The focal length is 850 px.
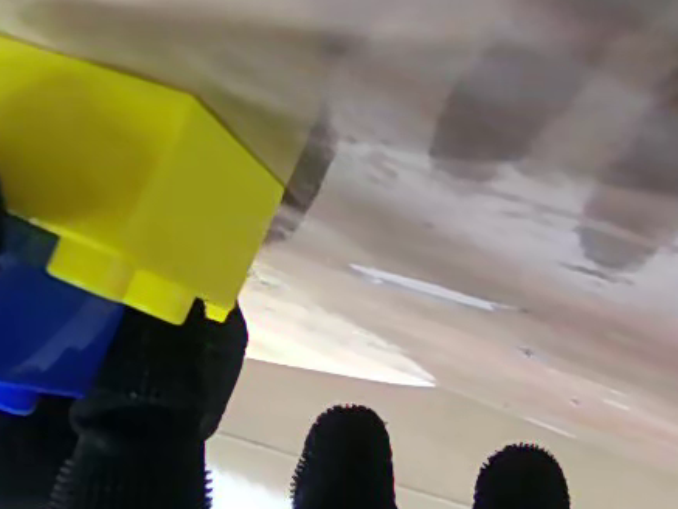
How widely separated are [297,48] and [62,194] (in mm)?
38

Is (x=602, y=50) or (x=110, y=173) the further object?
(x=110, y=173)

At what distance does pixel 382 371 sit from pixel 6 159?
41.9cm

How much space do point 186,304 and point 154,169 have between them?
0.020 metres

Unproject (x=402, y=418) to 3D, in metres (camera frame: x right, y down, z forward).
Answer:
(0.037, 0.099, 0.510)

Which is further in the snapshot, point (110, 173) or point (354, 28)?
point (110, 173)

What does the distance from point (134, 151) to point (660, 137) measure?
54 millimetres

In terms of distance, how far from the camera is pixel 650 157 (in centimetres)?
6.2

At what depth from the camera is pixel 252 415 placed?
1.880 feet

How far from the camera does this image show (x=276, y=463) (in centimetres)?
53.8

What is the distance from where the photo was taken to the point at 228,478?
0.552 m

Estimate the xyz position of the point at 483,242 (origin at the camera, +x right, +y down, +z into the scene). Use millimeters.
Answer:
(18, -1, 108)

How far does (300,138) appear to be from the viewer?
0.092 m

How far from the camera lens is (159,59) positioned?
8.3 centimetres

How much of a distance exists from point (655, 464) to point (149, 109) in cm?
40.5

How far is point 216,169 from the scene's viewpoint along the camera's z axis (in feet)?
0.324

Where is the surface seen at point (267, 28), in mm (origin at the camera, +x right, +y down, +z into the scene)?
(-6, -17, 66)

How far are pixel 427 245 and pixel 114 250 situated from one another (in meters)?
0.051

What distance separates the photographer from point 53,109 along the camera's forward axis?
0.094 metres

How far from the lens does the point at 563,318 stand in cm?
14.1
